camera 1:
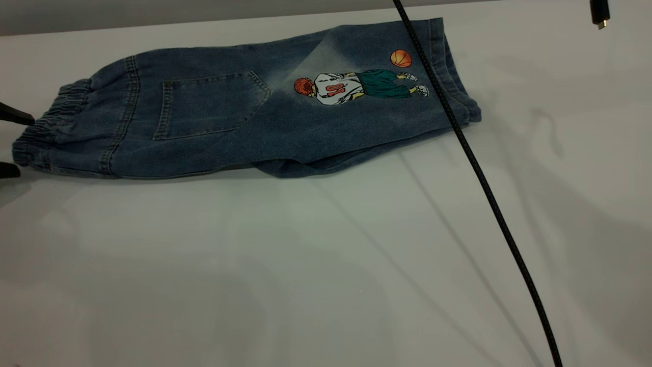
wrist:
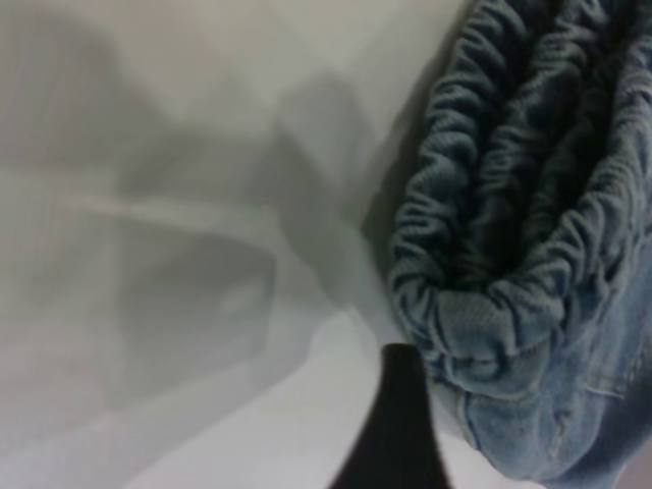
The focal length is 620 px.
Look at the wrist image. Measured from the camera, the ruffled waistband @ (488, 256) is 0.130 meters away.
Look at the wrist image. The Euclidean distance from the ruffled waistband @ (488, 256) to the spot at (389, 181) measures 0.026 meters.
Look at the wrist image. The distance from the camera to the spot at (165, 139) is 0.086 meters.
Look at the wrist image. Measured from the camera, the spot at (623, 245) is 0.123 meters away.
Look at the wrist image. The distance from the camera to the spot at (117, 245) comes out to 0.088 meters.
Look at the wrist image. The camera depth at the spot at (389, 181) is 0.130 meters.
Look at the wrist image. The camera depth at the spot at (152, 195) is 0.089 meters.
